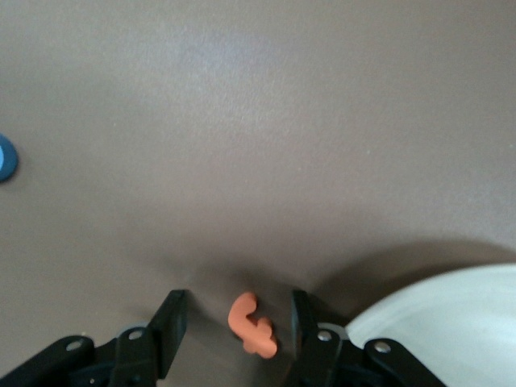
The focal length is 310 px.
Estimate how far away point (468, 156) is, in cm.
14.5
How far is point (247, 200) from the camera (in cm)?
15.1
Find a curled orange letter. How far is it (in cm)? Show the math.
Location: (255, 332)
Opposite edges: (235, 299), (270, 357)
Size in pixels = sqrt((270 - 235)^2 + (357 - 299)^2) = 68 px
True size ≈ 3.1 cm
Depth = focal length * true size / size in pixels = 310 * 3.1 / 68 = 14.1 cm
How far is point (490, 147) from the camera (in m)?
0.144
